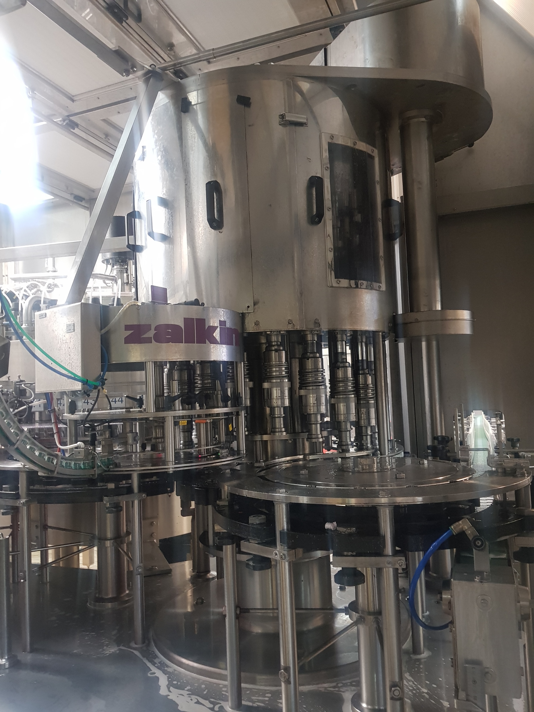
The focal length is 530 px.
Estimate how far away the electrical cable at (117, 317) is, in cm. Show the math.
Opposite edges: (100, 333), (141, 301)
Real size ≈ 15.8 cm
Apparent size = √((141 − 100)² + (333 − 301)²) = 52 px
Distance = focal length × real size / apparent size = 530 × 15.8 / 52 = 161.0 cm
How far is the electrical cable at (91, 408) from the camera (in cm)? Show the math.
Opposite edges: (99, 388), (83, 425)
Real size ≈ 11.7 cm
Apparent size = √((99 − 83)² + (425 − 388)²) = 40 px
Distance = focal length × real size / apparent size = 530 × 11.7 / 40 = 155.0 cm
